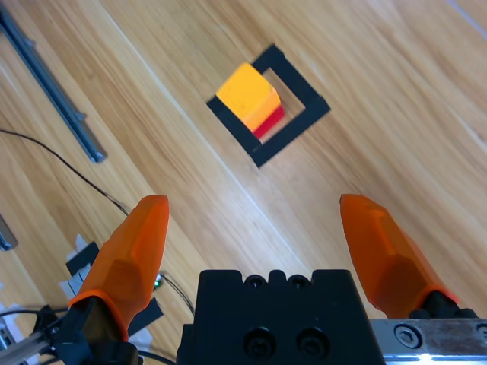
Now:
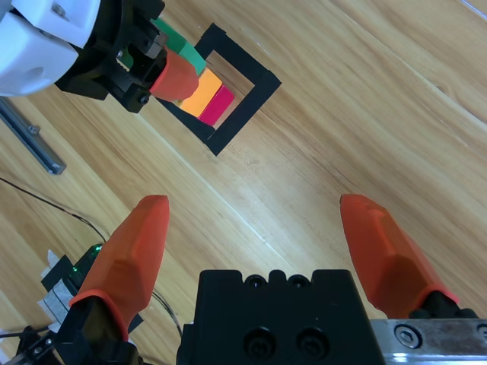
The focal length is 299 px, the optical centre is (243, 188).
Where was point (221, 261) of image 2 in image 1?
[247, 267]
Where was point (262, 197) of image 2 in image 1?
[297, 213]
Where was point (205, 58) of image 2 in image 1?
[261, 73]
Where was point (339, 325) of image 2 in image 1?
on the gripper
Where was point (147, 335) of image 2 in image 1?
[165, 329]
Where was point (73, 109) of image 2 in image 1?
[122, 102]
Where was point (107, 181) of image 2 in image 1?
[147, 176]
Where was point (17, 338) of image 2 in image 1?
[34, 316]
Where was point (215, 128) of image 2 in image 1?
[262, 141]
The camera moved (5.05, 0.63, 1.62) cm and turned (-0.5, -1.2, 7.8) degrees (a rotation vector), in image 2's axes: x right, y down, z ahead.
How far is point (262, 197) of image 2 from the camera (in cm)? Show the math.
In image 1: (297, 213)
Lens distortion: small
Corrected for the turn = (297, 213) rotated by (0.5, 1.2, -7.8) degrees = (306, 202)
Shift in x = 306 − 262 = 44 px
Pixels from centre = 306 − 243 = 63 px
Depth = (focal length × move right − pixels from centre × move ahead) ÷ shift = (299 × 5.05 − 63 × 1.62) ÷ 44 = (1509.95 − 102.06) ÷ 44 = 1407.89 ÷ 44 = 32.0 cm
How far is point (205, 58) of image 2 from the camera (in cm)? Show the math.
In image 1: (261, 73)
Lens distortion: small
Corrected for the turn = (261, 73) rotated by (0.5, 1.2, -7.8) degrees = (251, 68)
Shift in x = 251 − 205 = 46 px
Pixels from centre = 251 − 243 = 8 px
Depth = (focal length × move right − pixels from centre × move ahead) ÷ shift = (299 × 5.05 − 8 × 1.62) ÷ 46 = (1509.95 − 12.96) ÷ 46 = 1496.99 ÷ 46 = 32.5 cm
